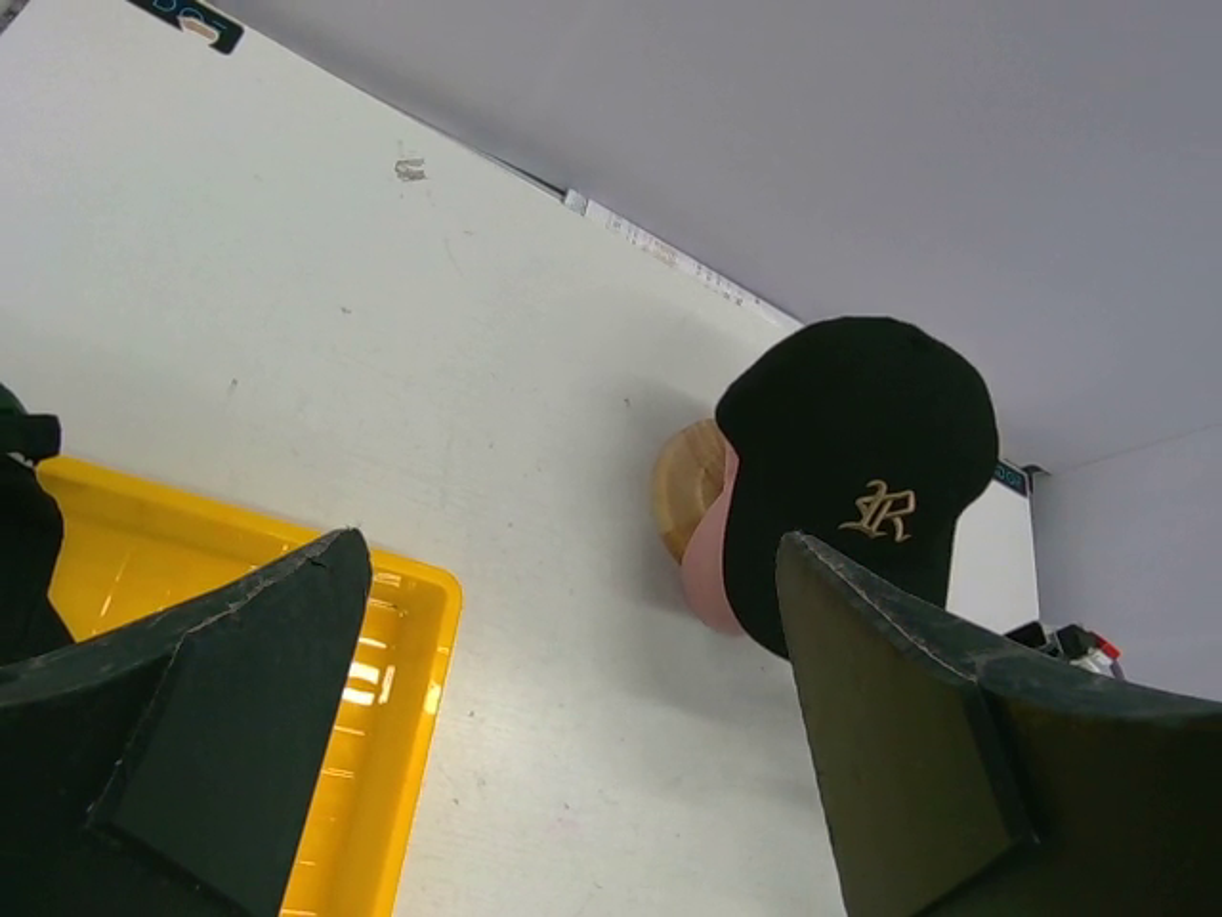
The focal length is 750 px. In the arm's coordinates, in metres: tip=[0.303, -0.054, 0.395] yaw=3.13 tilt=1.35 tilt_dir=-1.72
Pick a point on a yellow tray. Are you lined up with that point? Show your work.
Yellow tray: pixel (390, 660)
Spot straight below the gripper: (255, 715)
Offset right in the picture ≈ 0.076 m
Offset up in the picture ≈ 0.039 m
Picture right, in the arm's axes = (cos(yaw), sin(yaw)) = (cos(3.13), sin(3.13)) = (-1.000, 0.012)
Picture up, in the arm's axes = (-sin(yaw), cos(yaw)) = (-0.012, -1.000)
Move = offset right * picture right + offset up * picture up = 0.076 * (-1.000, 0.012) + 0.039 * (-0.012, -1.000) = (-0.076, -0.038) m
Target = tip + move = (0.303, -0.054) + (-0.076, -0.038) = (0.227, -0.092) m
Distance to move = sqrt((-0.076)^2 + (-0.038)^2) = 0.085 m
Lined up (within 0.02 m)? 0.085 >= 0.02, so no
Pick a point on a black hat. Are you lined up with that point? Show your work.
Black hat: pixel (858, 469)
Spot straight below the gripper: (255, 715)
Offset right in the picture ≈ 0.300 m
Offset up in the picture ≈ 0.150 m
Picture right, in the arm's axes = (cos(yaw), sin(yaw)) = (cos(3.13), sin(3.13)) = (-1.000, 0.012)
Picture up, in the arm's axes = (-sin(yaw), cos(yaw)) = (-0.012, -1.000)
Move = offset right * picture right + offset up * picture up = 0.300 * (-1.000, 0.012) + 0.150 * (-0.012, -1.000) = (-0.302, -0.146) m
Target = tip + move = (0.303, -0.054) + (-0.302, -0.146) = (0.001, -0.200) m
Distance to move = sqrt((-0.302)^2 + (-0.146)^2) = 0.335 m
Lined up (within 0.02 m)? 0.335 >= 0.02, so no
